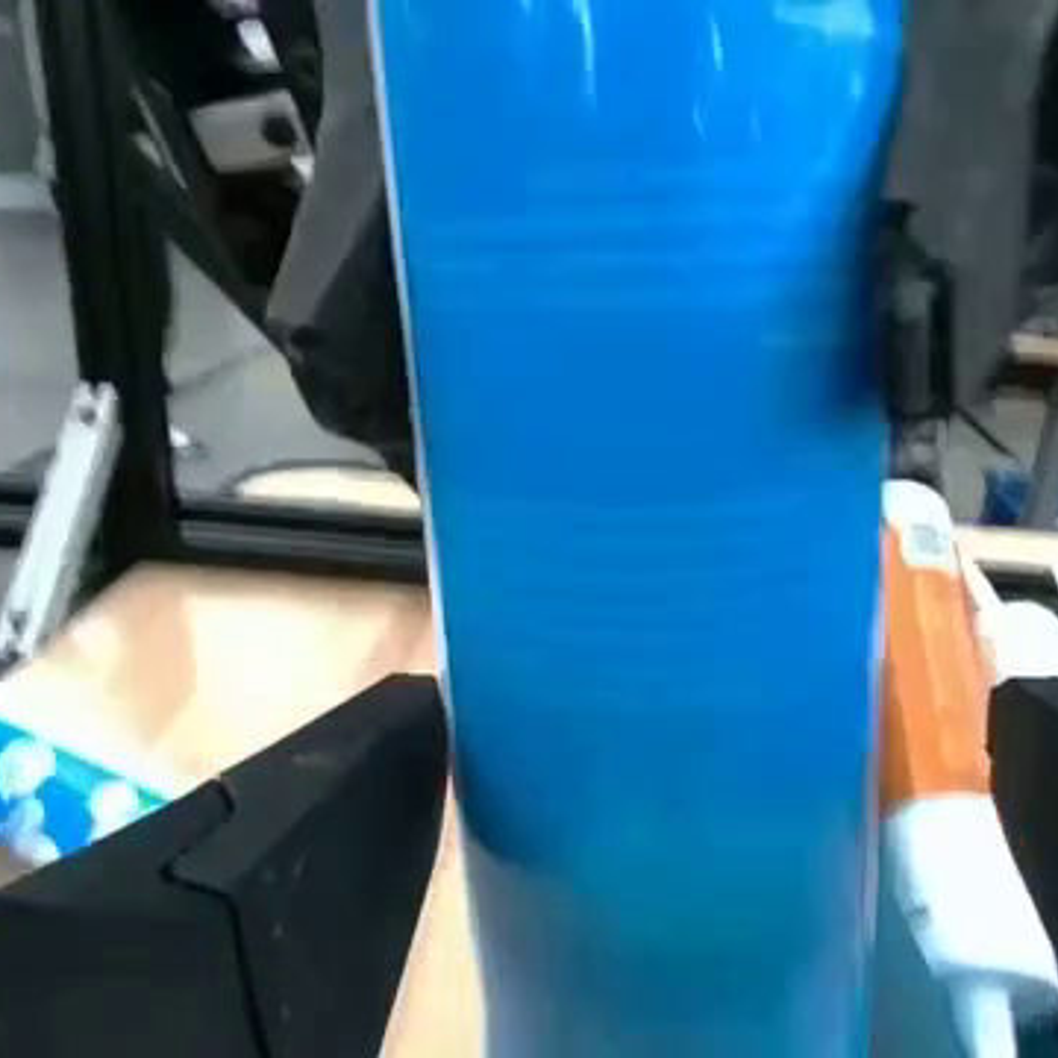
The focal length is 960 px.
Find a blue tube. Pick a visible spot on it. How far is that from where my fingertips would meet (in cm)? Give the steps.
Where the fingertips would meet: pixel (715, 693), depth: about 10.9 cm
Blue tube: pixel (636, 136), depth: about 7.0 cm
Ahead = object depth - fingertip depth = 7.0 - 10.9 = -3.9 cm
Right of the fingertips: about -1.0 cm
Down from the fingertips: about -4.8 cm
Total distance = sqrt(ahead^2 + right^2 + down^2) = sqrt((-3.9)^2 + (-1.0)^2 + (-4.8)^2) = 6.3 cm
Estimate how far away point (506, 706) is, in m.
0.090
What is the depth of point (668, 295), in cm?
7.4
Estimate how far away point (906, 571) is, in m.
0.388
